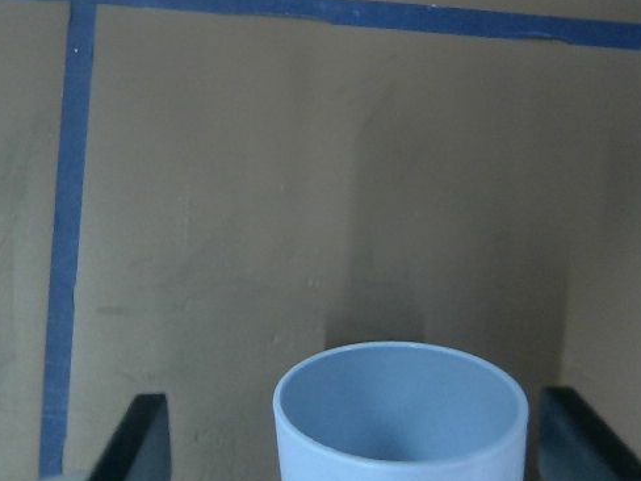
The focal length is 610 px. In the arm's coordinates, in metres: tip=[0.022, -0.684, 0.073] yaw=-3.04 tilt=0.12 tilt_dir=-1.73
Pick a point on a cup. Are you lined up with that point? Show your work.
Cup: at (382, 419)
Where the gripper would land: (332, 338)
Offset right in the image ≈ 0.018 m
Offset up in the image ≈ -0.030 m
Image right, in the arm's axes = (cos(yaw), sin(yaw)) = (cos(-3.04), sin(-3.04)) = (-0.995, -0.101)
Image up, in the arm's axes = (-sin(yaw), cos(yaw)) = (0.101, -0.995)
Move = offset right * image right + offset up * image up = 0.018 * (-0.995, -0.101) + (-0.030) * (0.101, -0.995) = (-0.021, 0.028) m
Target = tip + move = (0.022, -0.684) + (-0.021, 0.028) = (0.001, -0.656) m
Length of the move = sqrt((-0.021)^2 + 0.028^2) = 0.035 m
Lined up (within 0.02 m)? 0.035 >= 0.02, so no
